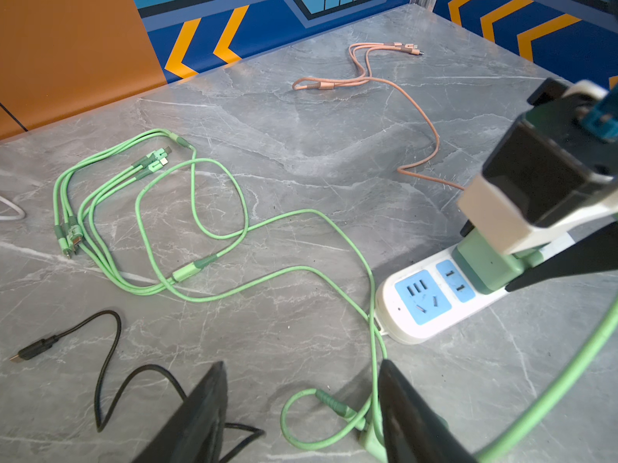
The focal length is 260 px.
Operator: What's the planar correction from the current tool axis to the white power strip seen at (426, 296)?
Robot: Move the gripper 9.8 cm to the right and 5.3 cm down.
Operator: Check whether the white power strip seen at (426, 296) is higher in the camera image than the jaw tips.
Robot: Yes.
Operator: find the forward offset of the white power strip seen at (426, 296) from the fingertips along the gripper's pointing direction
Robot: Around 10.0 cm forward.
